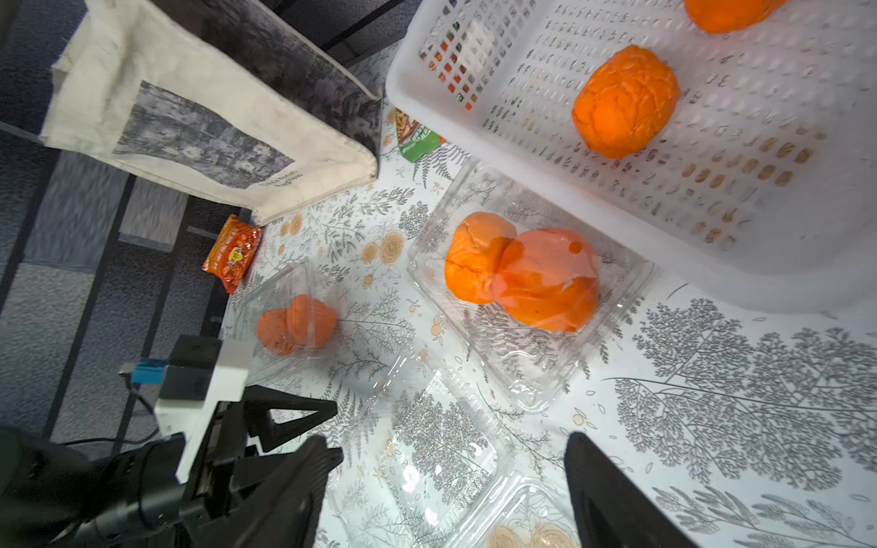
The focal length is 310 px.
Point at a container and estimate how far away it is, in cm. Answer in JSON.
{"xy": [531, 358], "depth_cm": 26.9}
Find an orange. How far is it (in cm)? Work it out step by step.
Location: (626, 101)
Opposite edges: (594, 73), (656, 133)
Size in the image = sqrt((656 - 594)**2 + (133 - 73)**2) = 86 px
Real size ~ 6.3 cm
Distance = focal length * real size / size in the image = 310 * 6.3 / 86 = 22.7 cm
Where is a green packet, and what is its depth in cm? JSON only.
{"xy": [418, 139], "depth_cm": 40.6}
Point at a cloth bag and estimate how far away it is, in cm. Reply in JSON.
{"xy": [196, 96], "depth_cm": 34.0}
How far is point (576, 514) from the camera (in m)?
0.092
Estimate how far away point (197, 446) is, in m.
0.207
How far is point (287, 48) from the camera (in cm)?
36.9
